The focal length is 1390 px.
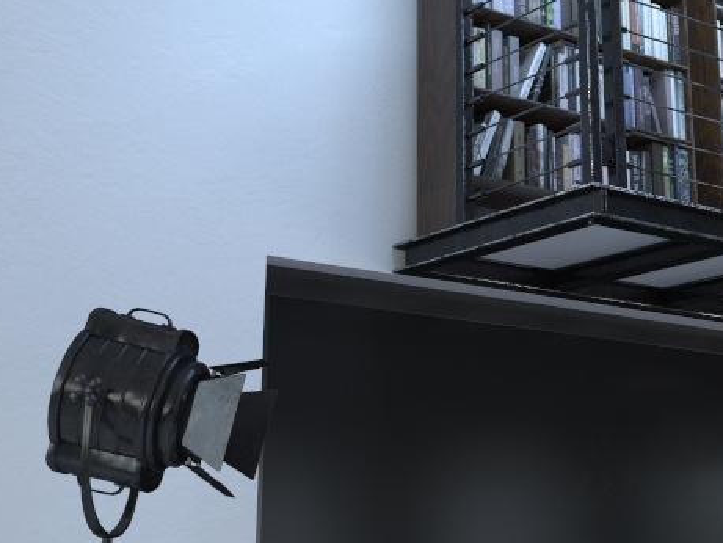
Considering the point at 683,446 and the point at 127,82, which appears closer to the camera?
the point at 127,82

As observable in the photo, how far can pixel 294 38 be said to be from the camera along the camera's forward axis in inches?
174

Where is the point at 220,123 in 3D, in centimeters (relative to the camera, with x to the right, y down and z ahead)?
(-43, -45, 422)

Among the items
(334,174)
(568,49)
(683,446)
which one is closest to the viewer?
(334,174)

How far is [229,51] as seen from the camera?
428cm

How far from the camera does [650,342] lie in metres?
5.24

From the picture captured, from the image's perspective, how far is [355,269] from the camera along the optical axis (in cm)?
442

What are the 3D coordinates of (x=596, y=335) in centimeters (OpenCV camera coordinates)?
(86, 23, 509)

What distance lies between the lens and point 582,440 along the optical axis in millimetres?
4977

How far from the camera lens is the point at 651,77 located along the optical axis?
5.04 meters

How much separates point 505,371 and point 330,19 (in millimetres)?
1351

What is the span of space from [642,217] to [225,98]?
132 centimetres

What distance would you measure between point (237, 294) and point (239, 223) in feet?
0.70

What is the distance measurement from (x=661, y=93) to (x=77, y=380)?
272cm

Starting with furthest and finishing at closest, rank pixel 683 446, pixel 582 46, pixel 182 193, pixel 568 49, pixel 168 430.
pixel 683 446 → pixel 568 49 → pixel 182 193 → pixel 582 46 → pixel 168 430

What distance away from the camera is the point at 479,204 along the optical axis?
469cm

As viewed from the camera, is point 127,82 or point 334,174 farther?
point 334,174

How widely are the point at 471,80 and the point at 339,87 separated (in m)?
0.44

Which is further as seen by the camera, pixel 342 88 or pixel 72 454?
pixel 342 88

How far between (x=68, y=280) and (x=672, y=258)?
182cm

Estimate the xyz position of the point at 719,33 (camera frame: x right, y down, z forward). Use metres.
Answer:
(1.37, -0.90, 5.19)

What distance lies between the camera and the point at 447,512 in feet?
15.1

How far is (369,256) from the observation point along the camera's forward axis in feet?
14.6
